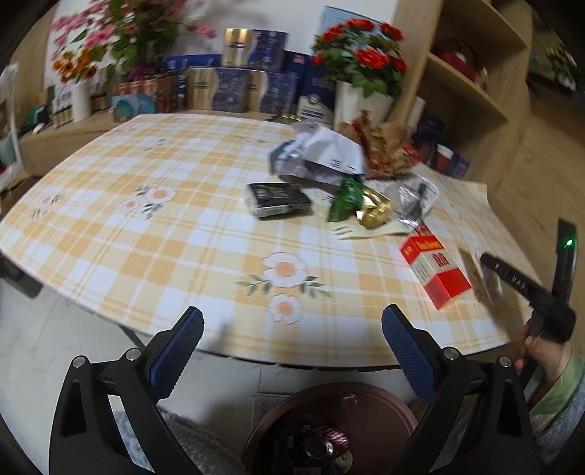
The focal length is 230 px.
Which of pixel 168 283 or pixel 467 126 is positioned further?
pixel 467 126

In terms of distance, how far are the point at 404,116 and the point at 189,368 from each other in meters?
0.923

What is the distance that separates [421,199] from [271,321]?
29.9cm

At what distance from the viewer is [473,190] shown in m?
0.606

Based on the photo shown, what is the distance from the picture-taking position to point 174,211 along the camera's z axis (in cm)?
21.6

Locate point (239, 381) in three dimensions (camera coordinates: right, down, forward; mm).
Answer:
(-139, 375, 514)

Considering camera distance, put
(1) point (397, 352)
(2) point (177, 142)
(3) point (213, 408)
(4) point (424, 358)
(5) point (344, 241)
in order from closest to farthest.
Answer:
(4) point (424, 358), (1) point (397, 352), (5) point (344, 241), (2) point (177, 142), (3) point (213, 408)

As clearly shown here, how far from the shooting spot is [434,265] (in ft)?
0.677

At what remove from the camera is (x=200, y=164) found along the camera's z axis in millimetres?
297

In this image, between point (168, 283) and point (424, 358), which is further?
point (168, 283)

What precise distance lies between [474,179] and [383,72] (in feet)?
1.811

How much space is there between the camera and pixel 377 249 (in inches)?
9.45

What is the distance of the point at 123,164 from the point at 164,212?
0.169 metres

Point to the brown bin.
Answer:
(329,430)

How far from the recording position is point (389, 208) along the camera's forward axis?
0.845ft

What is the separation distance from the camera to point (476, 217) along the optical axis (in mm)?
433

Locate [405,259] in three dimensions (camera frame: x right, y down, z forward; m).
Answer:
(0.134, 0.020, 0.239)

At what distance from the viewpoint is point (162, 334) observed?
0.077 m
